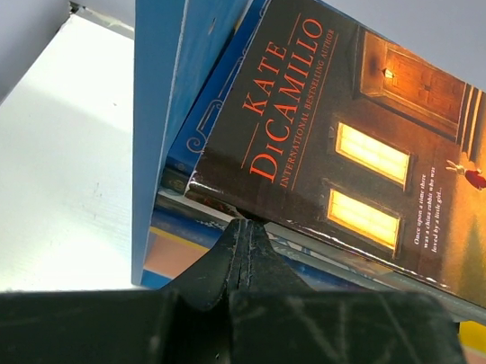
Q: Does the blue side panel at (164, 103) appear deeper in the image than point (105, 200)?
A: no
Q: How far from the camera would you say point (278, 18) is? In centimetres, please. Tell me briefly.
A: The depth of point (278, 18) is 17cm.
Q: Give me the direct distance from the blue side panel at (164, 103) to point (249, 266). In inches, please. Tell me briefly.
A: The segment joining the blue side panel at (164, 103) and point (249, 266) has a length of 2in.
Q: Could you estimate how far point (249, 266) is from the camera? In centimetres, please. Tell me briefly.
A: The estimated depth of point (249, 266) from the camera is 9cm.
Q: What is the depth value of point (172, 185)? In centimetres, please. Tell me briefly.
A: The depth of point (172, 185) is 16cm.
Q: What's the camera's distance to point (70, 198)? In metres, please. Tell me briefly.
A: From the lens, point (70, 198) is about 0.47m away.
